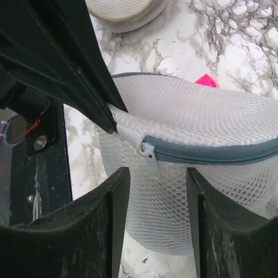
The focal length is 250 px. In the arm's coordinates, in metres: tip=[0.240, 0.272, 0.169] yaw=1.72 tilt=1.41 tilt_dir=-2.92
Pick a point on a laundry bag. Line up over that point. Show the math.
Laundry bag: pixel (199, 115)
Where the gripper would land: (156, 171)
Gap right in the picture ~ 0.023 m
Gap up in the picture ~ 0.049 m
Picture right, in the arm's axes = (cos(yaw), sin(yaw)) = (cos(1.72), sin(1.72)) = (-0.149, 0.989)
Picture up, in the arm's axes = (-sin(yaw), cos(yaw)) = (-0.989, -0.149)
Move = gap right * picture right + gap up * picture up = 0.023 * (-0.149, 0.989) + 0.049 * (-0.989, -0.149) = (-0.052, 0.015) m
Goal = tip + move = (0.240, 0.272) + (-0.052, 0.015) = (0.188, 0.287) m
Length of the move = sqrt((-0.052)**2 + 0.015**2) = 0.054 m
Lined up before moving (within 0.02 m)? 0.054 >= 0.02, so no
